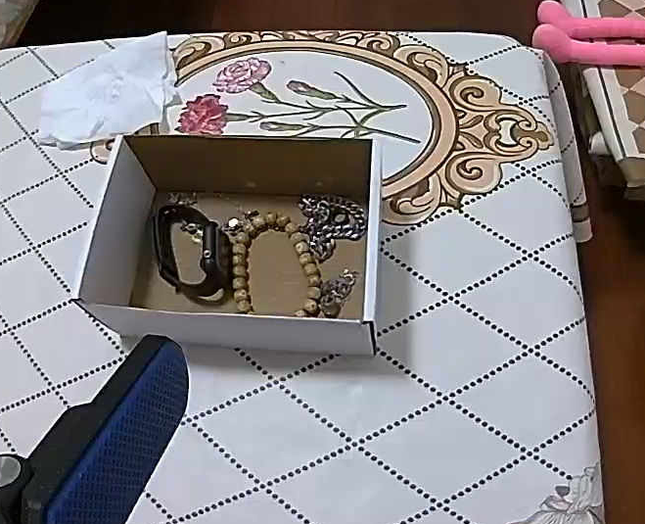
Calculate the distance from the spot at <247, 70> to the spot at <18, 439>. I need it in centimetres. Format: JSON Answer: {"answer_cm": 35.1}
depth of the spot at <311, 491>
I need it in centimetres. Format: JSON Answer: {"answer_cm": 35.6}
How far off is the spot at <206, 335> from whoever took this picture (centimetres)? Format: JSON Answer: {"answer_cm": 37.5}
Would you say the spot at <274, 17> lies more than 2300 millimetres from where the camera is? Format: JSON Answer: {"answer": false}
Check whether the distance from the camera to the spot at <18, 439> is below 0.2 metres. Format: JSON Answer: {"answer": false}
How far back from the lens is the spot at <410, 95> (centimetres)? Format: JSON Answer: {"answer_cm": 46.9}
